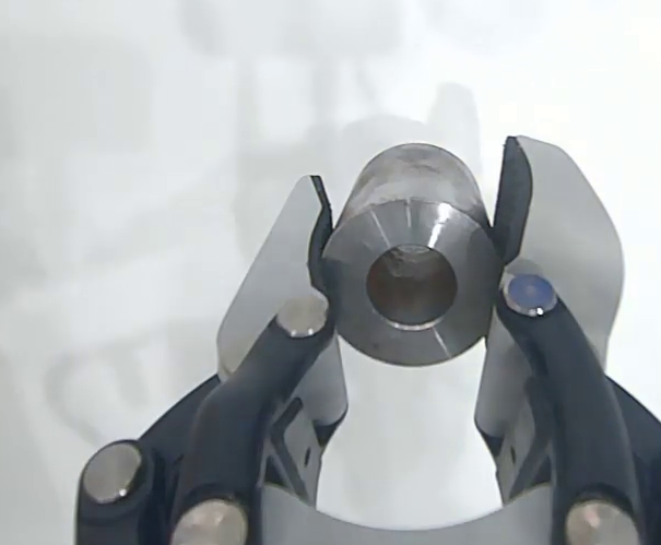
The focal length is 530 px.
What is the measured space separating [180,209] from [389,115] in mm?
80

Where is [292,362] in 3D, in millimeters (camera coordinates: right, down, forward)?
(-5, 14, 83)

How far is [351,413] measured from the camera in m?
0.219

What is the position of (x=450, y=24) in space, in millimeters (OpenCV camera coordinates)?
(36, -76, 155)

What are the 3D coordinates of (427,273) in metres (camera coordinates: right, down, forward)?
(0.018, 0.002, 0.102)

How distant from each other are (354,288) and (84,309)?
146mm

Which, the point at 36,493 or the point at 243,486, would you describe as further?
the point at 36,493

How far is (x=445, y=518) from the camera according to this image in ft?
0.762

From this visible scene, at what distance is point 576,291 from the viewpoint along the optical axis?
0.089 meters

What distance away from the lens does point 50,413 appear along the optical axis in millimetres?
239

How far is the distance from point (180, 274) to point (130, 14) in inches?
3.60

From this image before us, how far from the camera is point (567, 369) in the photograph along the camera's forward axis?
7.3 centimetres

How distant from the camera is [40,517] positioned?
0.854 ft

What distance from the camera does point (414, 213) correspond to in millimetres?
99

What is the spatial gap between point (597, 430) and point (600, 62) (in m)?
0.130

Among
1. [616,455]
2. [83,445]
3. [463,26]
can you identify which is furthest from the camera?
[83,445]

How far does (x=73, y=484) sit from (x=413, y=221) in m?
0.212

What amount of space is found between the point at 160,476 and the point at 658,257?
167 mm

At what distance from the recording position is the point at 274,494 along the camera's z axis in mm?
71

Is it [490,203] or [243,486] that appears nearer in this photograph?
[243,486]

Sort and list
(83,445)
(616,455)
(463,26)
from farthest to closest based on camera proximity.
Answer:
(83,445) → (463,26) → (616,455)

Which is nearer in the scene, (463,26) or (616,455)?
(616,455)

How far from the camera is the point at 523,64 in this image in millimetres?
156
